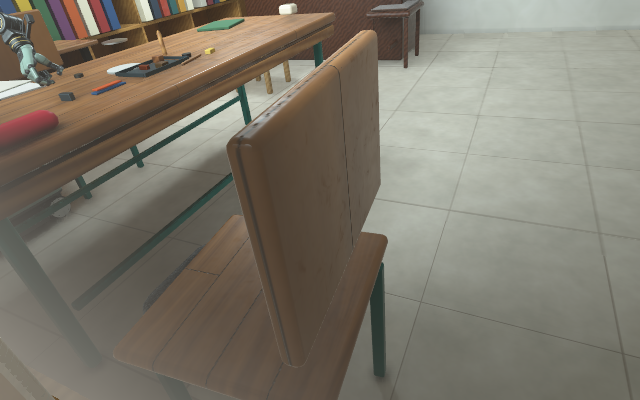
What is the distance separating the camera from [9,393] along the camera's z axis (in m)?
0.62
